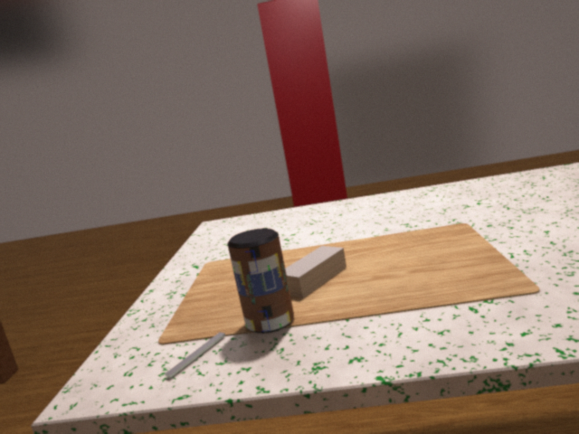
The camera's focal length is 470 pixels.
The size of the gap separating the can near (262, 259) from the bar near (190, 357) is 2.8 cm.
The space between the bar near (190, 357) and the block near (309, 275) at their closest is 12.3 cm.
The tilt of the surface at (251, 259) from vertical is 0 degrees.
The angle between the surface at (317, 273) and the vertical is 0 degrees.
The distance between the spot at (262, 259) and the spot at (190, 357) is 14.6 cm.
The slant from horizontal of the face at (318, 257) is 1 degree.
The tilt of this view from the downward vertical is 75 degrees.
